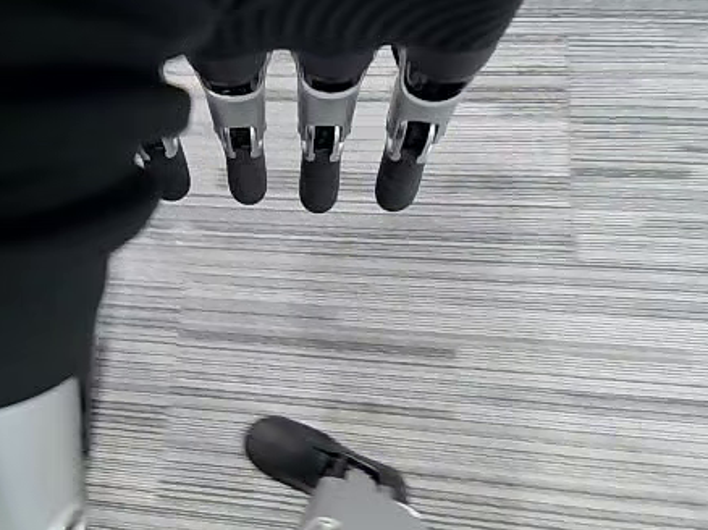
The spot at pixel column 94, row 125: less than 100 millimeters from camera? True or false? true
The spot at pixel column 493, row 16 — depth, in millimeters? Estimated at 88 millimeters.
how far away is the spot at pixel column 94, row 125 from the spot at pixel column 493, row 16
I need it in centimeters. It's about 6.4 centimeters.
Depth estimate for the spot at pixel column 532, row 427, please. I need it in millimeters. It's 587 millimeters away.
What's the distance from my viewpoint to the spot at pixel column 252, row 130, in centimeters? Approximately 17.1 centimeters.
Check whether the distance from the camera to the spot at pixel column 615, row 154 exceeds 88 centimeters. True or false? false
